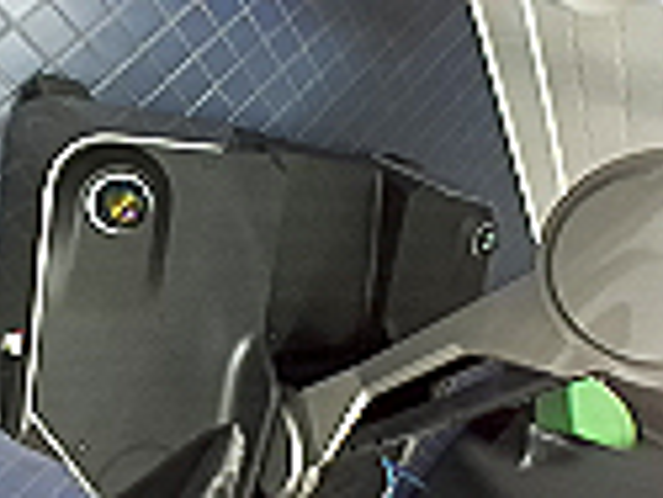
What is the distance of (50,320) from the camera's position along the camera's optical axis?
38.5 centimetres

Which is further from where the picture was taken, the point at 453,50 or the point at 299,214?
the point at 453,50

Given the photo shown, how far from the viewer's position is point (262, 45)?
0.702m

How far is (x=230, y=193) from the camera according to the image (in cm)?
46.5

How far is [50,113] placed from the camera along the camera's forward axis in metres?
0.399

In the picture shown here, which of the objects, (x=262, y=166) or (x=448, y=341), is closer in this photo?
(x=448, y=341)

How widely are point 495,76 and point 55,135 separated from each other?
0.906 metres

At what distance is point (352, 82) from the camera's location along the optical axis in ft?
2.687

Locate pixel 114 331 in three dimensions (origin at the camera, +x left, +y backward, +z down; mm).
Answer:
(199, -421, 75)

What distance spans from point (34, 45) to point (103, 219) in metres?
0.310

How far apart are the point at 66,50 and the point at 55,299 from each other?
34.4 centimetres

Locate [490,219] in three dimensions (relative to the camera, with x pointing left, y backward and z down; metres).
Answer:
(-0.232, -0.714, -0.042)

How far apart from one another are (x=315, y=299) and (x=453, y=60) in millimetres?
605

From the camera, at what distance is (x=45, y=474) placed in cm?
73.2

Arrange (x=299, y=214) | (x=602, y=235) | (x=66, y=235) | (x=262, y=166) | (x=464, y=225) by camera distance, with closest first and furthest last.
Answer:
(x=602, y=235) < (x=66, y=235) < (x=262, y=166) < (x=299, y=214) < (x=464, y=225)

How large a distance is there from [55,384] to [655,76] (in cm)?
96.6

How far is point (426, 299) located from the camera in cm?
70.3

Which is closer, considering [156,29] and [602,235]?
[602,235]

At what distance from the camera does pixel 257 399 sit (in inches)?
19.64

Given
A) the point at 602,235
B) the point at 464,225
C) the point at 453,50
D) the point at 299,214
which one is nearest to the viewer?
the point at 602,235

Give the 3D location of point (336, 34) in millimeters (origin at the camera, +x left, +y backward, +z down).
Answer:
(-7, -771, -344)

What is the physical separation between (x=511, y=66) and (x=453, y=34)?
0.151 metres

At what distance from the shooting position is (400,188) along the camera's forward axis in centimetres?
63.8
